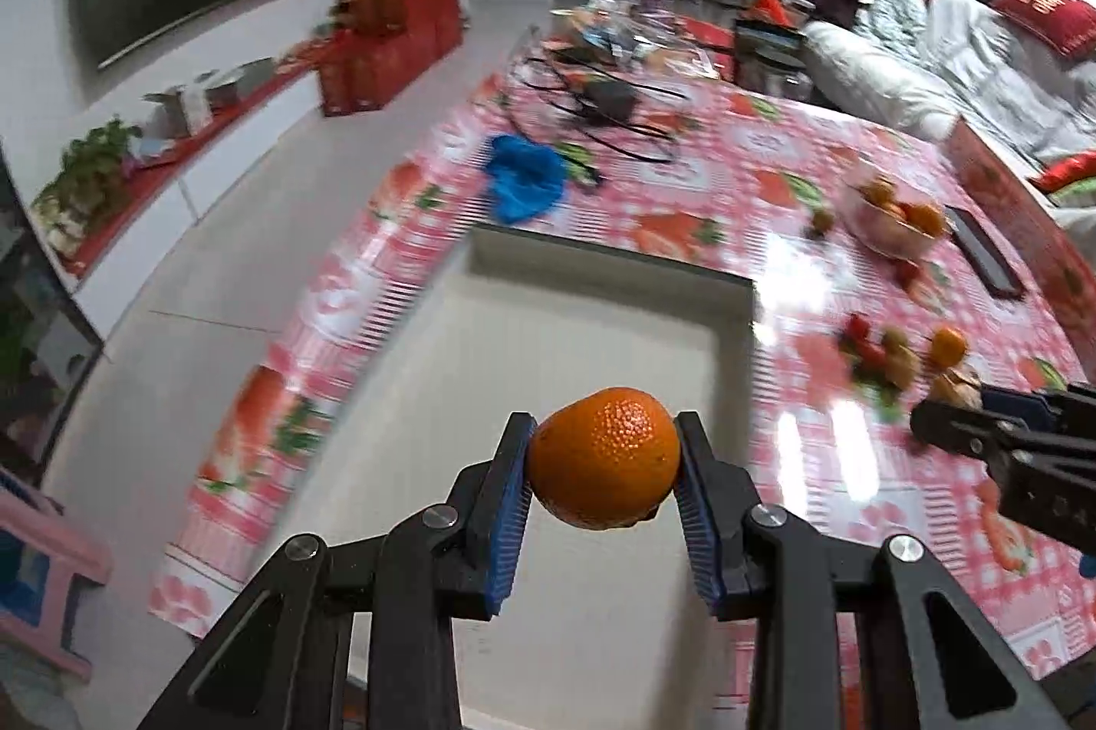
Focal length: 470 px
With only the camera's flash as light, would the blue glove at (x=526, y=174) receive more flash light than the orange at (x=603, y=462)?
a. yes
b. no
Answer: b
Towing the orange at (x=603, y=462) and the blue glove at (x=526, y=174) away from the lens together, is the blue glove at (x=526, y=174) the trailing one?
a. yes
b. no
Answer: b
